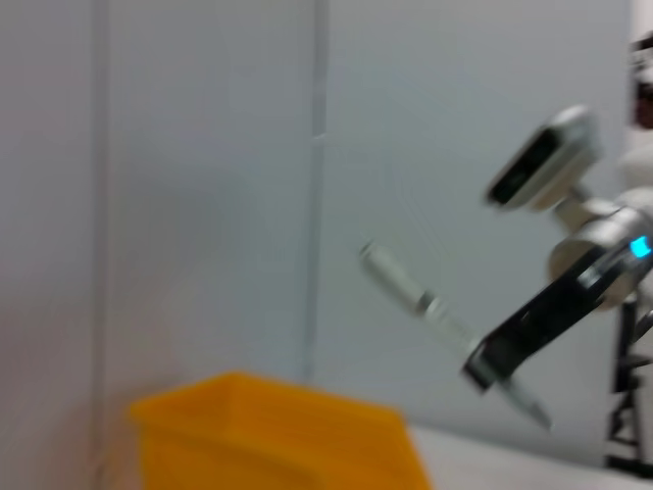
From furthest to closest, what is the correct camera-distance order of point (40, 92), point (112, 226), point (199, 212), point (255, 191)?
point (255, 191) > point (199, 212) > point (112, 226) > point (40, 92)

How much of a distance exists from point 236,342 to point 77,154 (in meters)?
0.31

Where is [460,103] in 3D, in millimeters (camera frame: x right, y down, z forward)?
(187, -191, 826)

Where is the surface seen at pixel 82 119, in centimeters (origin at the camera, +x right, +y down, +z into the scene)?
(-19.4, -10.4, 51.2)

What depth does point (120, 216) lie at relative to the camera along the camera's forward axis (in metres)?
0.56

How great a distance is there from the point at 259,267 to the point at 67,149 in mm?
318

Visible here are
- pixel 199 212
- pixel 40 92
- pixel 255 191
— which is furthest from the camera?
pixel 255 191

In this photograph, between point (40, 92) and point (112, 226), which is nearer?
point (40, 92)

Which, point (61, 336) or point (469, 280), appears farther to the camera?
point (469, 280)

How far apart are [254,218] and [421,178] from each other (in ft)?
0.80

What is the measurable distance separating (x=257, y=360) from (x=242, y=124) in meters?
0.30

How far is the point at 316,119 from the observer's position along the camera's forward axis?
2.905 feet

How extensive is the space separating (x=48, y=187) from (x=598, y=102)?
2.082 ft

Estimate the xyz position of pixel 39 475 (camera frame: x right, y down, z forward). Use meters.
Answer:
(-0.226, 0.184, 0.507)

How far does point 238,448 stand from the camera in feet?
1.48

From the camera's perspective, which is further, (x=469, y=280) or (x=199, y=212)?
(x=469, y=280)

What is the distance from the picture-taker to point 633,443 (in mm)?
2138

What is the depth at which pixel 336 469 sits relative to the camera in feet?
1.83

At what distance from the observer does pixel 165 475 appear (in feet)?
1.63

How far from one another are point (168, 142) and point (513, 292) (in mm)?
474

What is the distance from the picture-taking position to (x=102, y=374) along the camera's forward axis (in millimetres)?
555

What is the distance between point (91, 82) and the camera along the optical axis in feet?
1.70

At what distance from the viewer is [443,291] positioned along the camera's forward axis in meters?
0.84
